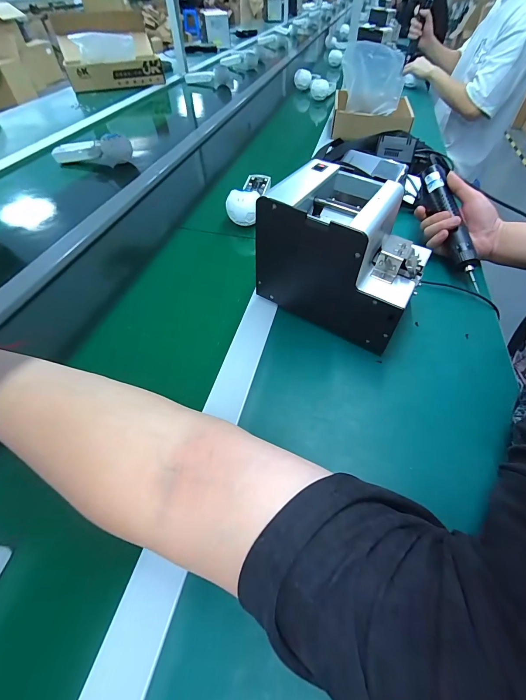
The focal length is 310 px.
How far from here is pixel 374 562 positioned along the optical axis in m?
0.169

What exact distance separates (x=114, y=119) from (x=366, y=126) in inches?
37.47

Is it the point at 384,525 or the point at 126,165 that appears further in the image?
the point at 126,165

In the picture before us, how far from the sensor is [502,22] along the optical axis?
2.802ft

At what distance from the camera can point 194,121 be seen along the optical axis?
4.302 feet

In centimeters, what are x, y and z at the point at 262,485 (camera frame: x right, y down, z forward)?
(0.1, 8.4, 20.3)

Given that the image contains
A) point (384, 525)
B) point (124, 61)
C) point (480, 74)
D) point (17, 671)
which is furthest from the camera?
point (124, 61)

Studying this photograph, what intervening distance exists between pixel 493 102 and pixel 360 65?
59.8cm

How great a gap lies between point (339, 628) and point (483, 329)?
0.385m

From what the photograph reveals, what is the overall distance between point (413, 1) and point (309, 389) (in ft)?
9.098

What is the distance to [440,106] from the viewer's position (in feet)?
3.701

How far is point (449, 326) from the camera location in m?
0.400

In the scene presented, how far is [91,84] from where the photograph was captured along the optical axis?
1.096m

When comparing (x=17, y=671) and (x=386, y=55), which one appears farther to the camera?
(x=386, y=55)

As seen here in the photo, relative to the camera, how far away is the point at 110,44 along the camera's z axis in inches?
39.54

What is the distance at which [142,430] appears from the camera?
0.250m

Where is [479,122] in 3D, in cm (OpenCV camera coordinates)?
(81.6, -85.4, 105.5)

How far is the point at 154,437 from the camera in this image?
0.246 meters

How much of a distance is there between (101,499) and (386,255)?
1.084ft

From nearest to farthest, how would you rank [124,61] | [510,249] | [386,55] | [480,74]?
[510,249] → [386,55] → [480,74] → [124,61]

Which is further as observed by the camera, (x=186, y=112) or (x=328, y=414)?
(x=186, y=112)

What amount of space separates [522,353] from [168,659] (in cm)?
43.7

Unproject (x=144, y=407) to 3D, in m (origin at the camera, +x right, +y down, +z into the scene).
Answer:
(-0.095, 0.046, 0.267)
